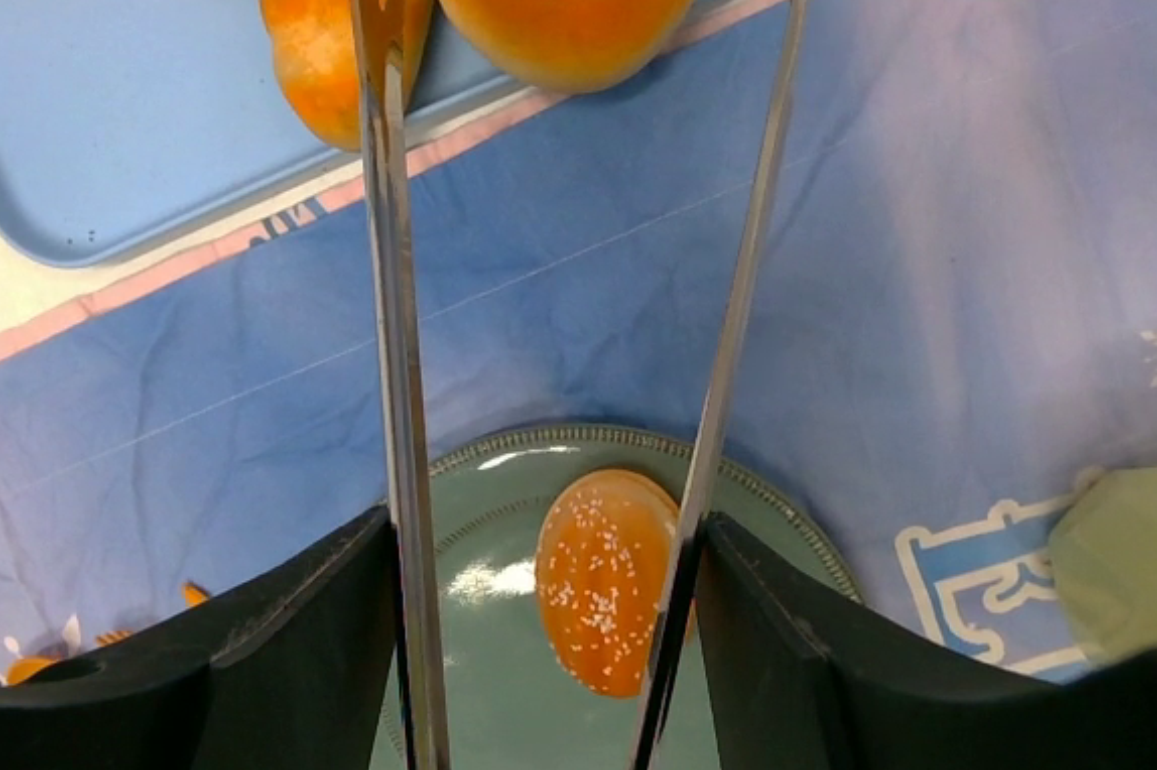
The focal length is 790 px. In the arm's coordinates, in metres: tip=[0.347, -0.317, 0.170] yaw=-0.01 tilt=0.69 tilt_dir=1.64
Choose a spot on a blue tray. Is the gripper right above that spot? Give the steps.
Blue tray: at (115, 113)
Where the gripper would land: (591, 405)
Error right in the picture ≈ -0.176 m
Error up in the picture ≈ 0.104 m
Picture right, in the arm's axes = (cos(yaw), sin(yaw)) = (cos(-0.01), sin(-0.01)) = (1.000, -0.010)
Picture up, in the arm's axes = (-sin(yaw), cos(yaw)) = (0.010, 1.000)
Move = error right × picture right + error up × picture up = -0.176 × (1.000, -0.010) + 0.104 × (0.010, 1.000) = (-0.175, 0.106) m
New position = tip + move = (0.347, -0.317) + (-0.175, 0.106) = (0.172, -0.211) m
Distance to move = √((-0.175)² + 0.106²) = 0.205 m
Lined up (within 0.02 m)? 0.205 ≥ 0.02, so no
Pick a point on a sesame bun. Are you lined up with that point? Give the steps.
Sesame bun: at (609, 531)
Where the gripper would land: (591, 405)
Error right in the picture ≈ 0.008 m
Error up in the picture ≈ -0.033 m
Picture right, in the arm's axes = (cos(yaw), sin(yaw)) = (cos(-0.01), sin(-0.01)) = (1.000, -0.010)
Picture up, in the arm's axes = (-sin(yaw), cos(yaw)) = (0.010, 1.000)
Move = error right × picture right + error up × picture up = 0.008 × (1.000, -0.010) + (-0.033) × (0.010, 1.000) = (0.008, -0.033) m
New position = tip + move = (0.347, -0.317) + (0.008, -0.033) = (0.355, -0.350) m
Distance to move = √(0.008² + (-0.033)²) = 0.034 m
Lined up (within 0.02 m)? 0.034 ≥ 0.02, so no
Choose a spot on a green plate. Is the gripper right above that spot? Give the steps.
Green plate: at (541, 744)
Where the gripper would land: (591, 405)
Error right in the picture ≈ -0.020 m
Error up in the picture ≈ -0.139 m
Picture right, in the arm's axes = (cos(yaw), sin(yaw)) = (cos(-0.01), sin(-0.01)) = (1.000, -0.010)
Picture up, in the arm's axes = (-sin(yaw), cos(yaw)) = (0.010, 1.000)
Move = error right × picture right + error up × picture up = -0.020 × (1.000, -0.010) + (-0.139) × (0.010, 1.000) = (-0.021, -0.139) m
New position = tip + move = (0.347, -0.317) + (-0.021, -0.139) = (0.326, -0.456) m
Distance to move = √((-0.021)² + (-0.139)²) = 0.141 m
Lined up (within 0.02 m)? 0.141 ≥ 0.02, so no
